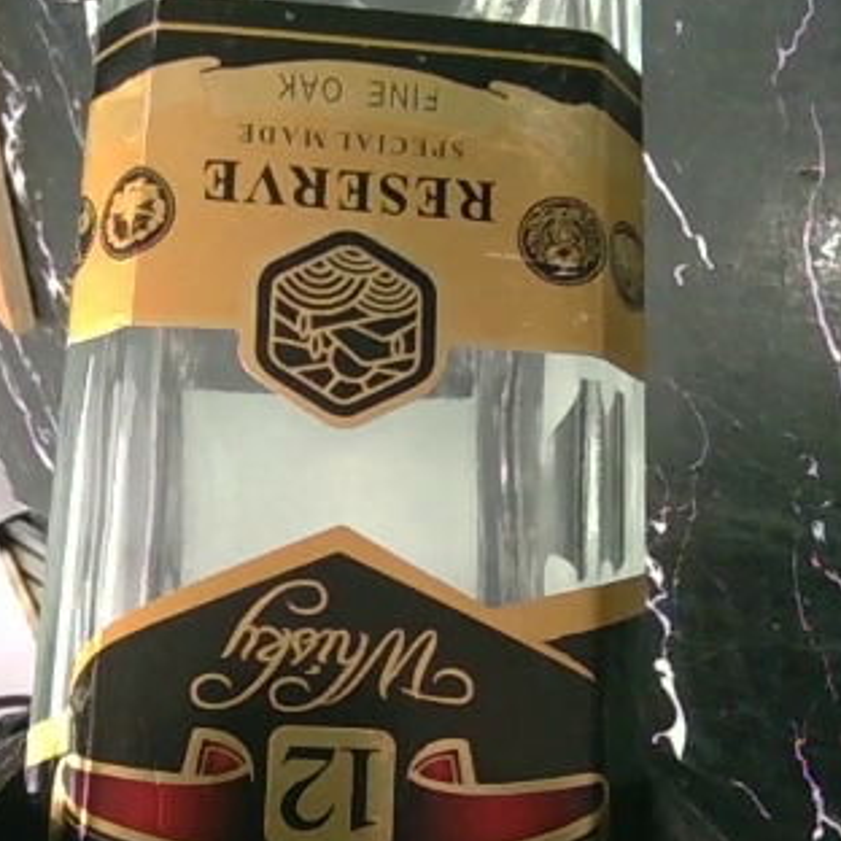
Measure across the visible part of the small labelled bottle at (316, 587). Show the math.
True size ≈ 5.9 cm
Endpoints: (47, 587), (642, 587)
Size in the image = 642 − 47 = 595 px
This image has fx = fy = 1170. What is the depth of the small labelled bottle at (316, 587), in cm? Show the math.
Depth = focal length × true size ÷ size in the image = 1170 × 5.9 ÷ 595 = 11.6 cm
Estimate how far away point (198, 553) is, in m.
0.111
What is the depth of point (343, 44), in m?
0.120
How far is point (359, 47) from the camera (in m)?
0.120
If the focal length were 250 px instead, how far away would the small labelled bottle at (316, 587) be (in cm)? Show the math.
Depth = focal length × true size ÷ size in the image = 250 × 5.9 ÷ 595 = 2.5 cm
